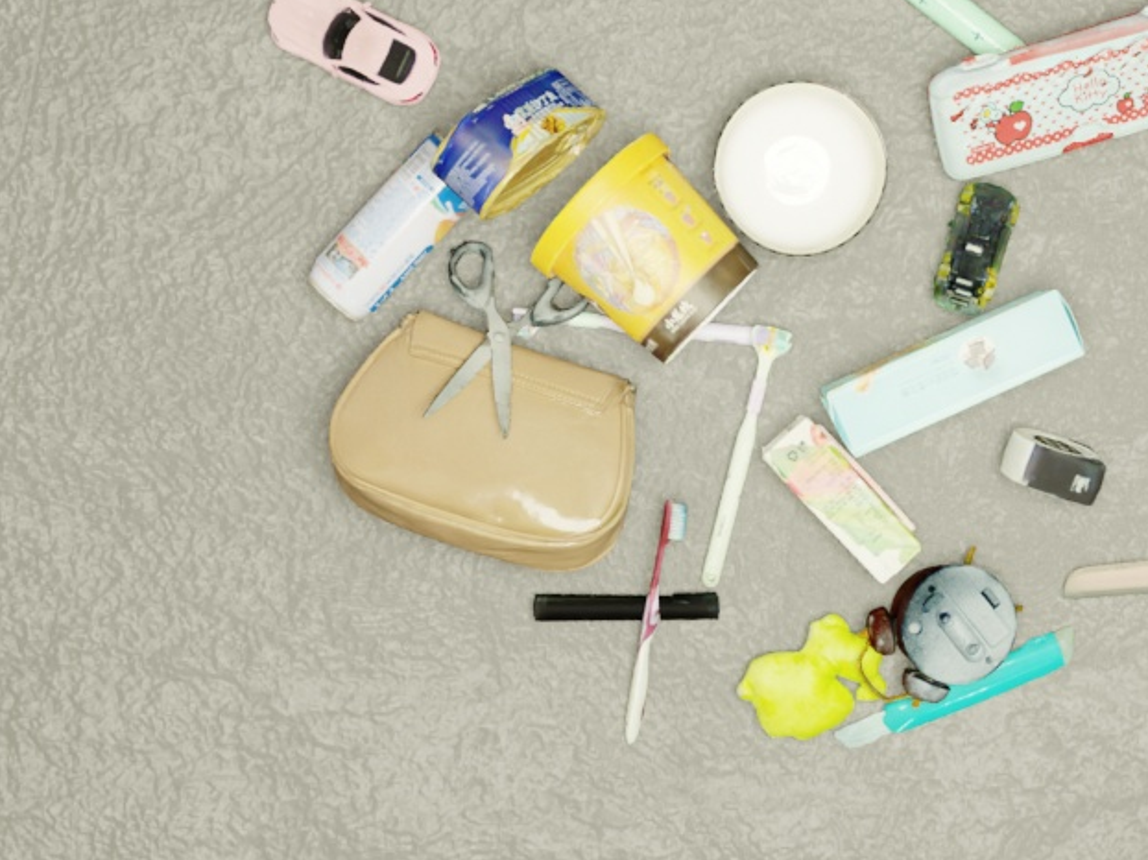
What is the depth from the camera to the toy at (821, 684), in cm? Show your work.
Edges: (758, 724), (878, 651)
Physical span parallel to the image plane: about 9.9 cm
Span in the image = sqrt((878 - 758)^2 + (724 - 651)^2) = 140 px
Focal length: about 1690 px
Depth = focal length * physical span / span in the image = 1690 * 9.9 / 140 = 119.5 cm
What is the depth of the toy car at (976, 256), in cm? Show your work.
Edges: (994, 183), (954, 311)
Physical span parallel to the image plane: about 9.3 cm
Span in the image = sqrt((994 - 954)^2 + (311 - 183)^2) = 134 px
Depth = focal length * physical span / span in the image = 1690 * 9.3 / 134 = 117.3 cm
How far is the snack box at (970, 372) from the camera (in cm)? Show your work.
Edges: (832, 425), (1074, 317)
Physical span parallel to the image plane: about 18.1 cm
Span in the image = sqrt((1074 - 832)^2 + (425 - 317)^2) = 265 px
Depth = focal length * physical span / span in the image = 1690 * 18.1 / 265 = 115.4 cm
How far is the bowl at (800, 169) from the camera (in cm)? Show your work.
Edges: (800, 81), (800, 256)
Physical span parallel to the image plane: about 11.9 cm
Span in the image = 256 - 81 = 175 px
Depth = focal length * physical span / span in the image = 1690 * 11.9 / 175 = 114.9 cm
